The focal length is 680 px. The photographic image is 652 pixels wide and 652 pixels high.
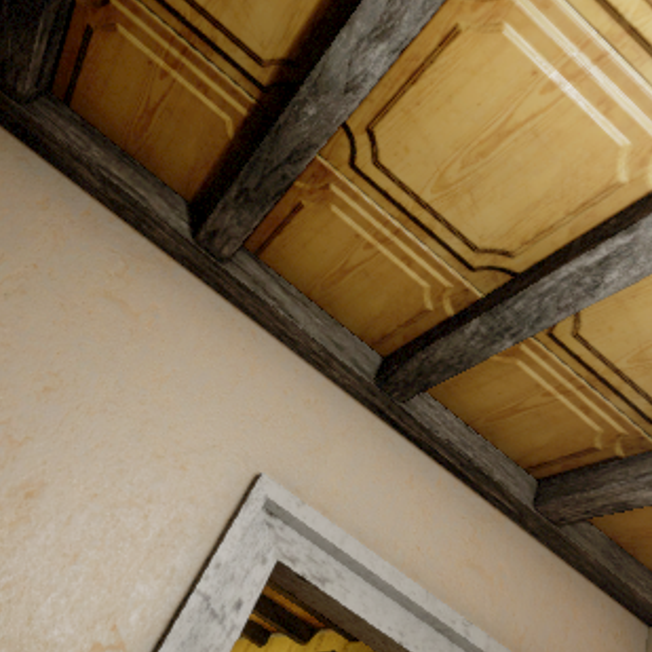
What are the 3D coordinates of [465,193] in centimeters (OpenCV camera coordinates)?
(41, -39, 190)

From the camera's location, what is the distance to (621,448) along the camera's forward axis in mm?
2414

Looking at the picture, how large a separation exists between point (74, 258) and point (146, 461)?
2.43 ft

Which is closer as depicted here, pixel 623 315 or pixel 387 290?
pixel 623 315

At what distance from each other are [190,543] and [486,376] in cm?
115

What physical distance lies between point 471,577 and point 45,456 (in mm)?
1625

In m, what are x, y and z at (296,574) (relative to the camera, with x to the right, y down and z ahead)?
(-0.09, 0.84, 2.37)

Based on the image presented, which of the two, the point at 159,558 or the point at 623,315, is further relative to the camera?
the point at 159,558

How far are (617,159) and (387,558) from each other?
1639 mm

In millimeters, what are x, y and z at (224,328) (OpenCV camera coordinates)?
(-368, -1, 2565)

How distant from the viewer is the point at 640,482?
232 centimetres

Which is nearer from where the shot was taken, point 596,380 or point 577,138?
point 577,138

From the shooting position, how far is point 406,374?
2470mm

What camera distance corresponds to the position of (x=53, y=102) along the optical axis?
238cm

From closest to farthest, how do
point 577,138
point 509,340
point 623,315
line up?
point 577,138
point 623,315
point 509,340

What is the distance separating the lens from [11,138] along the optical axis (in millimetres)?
2443

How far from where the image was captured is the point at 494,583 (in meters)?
2.72

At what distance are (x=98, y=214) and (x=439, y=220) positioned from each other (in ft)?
4.15

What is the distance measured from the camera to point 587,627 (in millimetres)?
2856

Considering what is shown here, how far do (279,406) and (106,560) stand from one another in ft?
2.52

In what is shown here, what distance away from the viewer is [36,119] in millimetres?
2334

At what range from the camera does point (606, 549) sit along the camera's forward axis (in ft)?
9.33

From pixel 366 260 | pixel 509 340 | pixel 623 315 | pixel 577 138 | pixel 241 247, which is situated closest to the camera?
pixel 577 138
